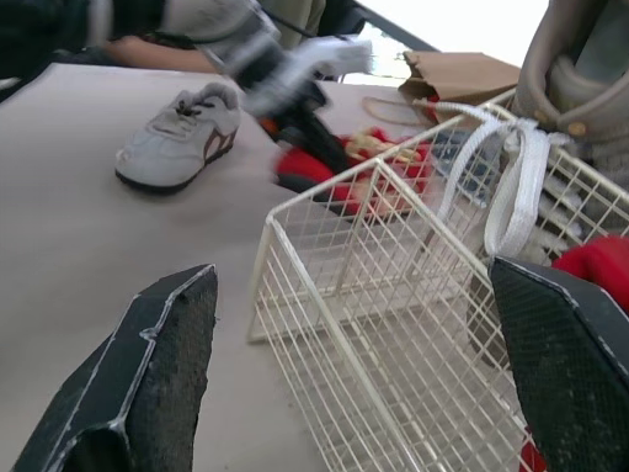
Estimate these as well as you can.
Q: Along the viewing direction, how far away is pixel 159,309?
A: 7.5 centimeters from the camera.
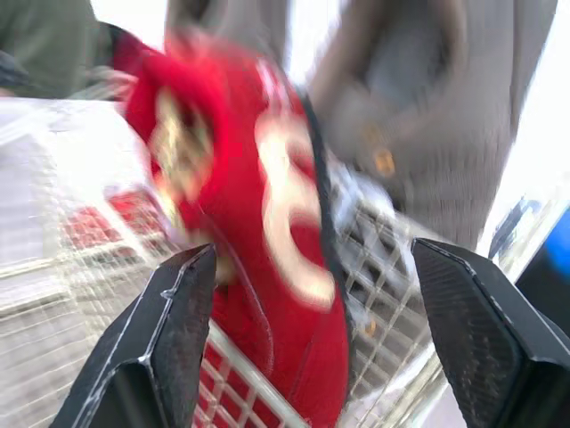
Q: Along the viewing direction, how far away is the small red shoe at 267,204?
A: 9.8 centimeters from the camera.
